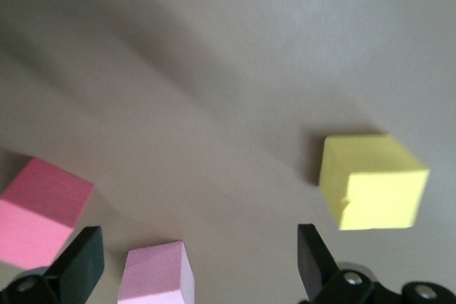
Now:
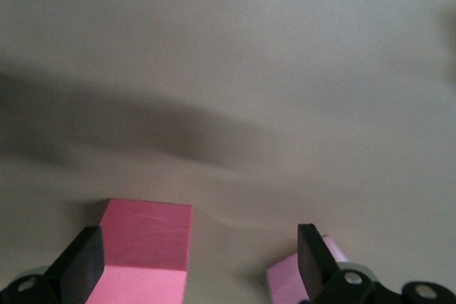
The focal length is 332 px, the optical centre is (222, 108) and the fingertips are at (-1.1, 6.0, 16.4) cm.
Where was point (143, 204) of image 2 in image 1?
[56, 170]
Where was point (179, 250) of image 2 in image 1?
[73, 213]
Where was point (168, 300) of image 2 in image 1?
[47, 246]
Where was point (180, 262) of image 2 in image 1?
[70, 221]
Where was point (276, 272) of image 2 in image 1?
[135, 254]
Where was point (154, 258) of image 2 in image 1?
[52, 212]
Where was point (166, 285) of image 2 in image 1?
[52, 234]
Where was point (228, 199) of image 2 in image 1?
[123, 190]
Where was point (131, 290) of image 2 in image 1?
[23, 230]
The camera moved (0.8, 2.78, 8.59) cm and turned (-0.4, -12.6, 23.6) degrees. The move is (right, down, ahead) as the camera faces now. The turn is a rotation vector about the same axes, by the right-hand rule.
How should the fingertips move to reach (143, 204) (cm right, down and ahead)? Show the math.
Same point in image 1: (56, 170)
Lens distortion: small
Without the rotation = (56, 170) rotated by (0.4, 12.6, -23.6) degrees = (172, 206)
Parallax in x = 172 - 143 = 29 px
Pixels from centre = 172 - 222 = -50 px
Depth = (focal length * move right - pixels from centre * move ahead) / parallax = (332 * 0.8 - (-50) * 8.59) / 29 = (265.6 - (-429.5)) / 29 = 695.1 / 29 = 24.0 cm
Right of the camera = (x - centre x) * depth / focal length = (143 - 222) * 24.0 / 332 = -5.7 cm
Down from the camera = (y - centre y) * depth / focal length = (204 - 108) * 24.0 / 332 = 6.9 cm
From the fingertips = (right, down, depth) - fingertips = (-5.7, 6.9, 24.0) - (-1.1, 6.0, 16.4) = (-4.6, 0.9, 7.6) cm
Between the fingers? no
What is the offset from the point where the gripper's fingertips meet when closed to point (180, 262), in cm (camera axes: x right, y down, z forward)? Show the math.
Same point in image 1: (70, 221)
Lens distortion: small
Without the rotation = (70, 221) rotated by (0.4, 12.6, -23.6) degrees = (202, 246)
Parallax in x = 202 - 180 = 22 px
Pixels from centre = 202 - 222 = -20 px
Depth = (focal length * move right - pixels from centre * move ahead) / parallax = (332 * 0.8 - (-20) * 8.59) / 22 = (265.6 - (-171.8)) / 22 = 437.4 / 22 = 19.9 cm
Right of the camera = (x - centre x) * depth / focal length = (180 - 222) * 19.9 / 332 = -2.5 cm
Down from the camera = (y - centre y) * depth / focal length = (262 - 108) * 19.9 / 332 = 9.2 cm
From the fingertips = (right, down, depth) - fingertips = (-2.5, 9.2, 19.9) - (-1.1, 6.0, 16.4) = (-1.4, 3.2, 3.5) cm
Between the fingers? no
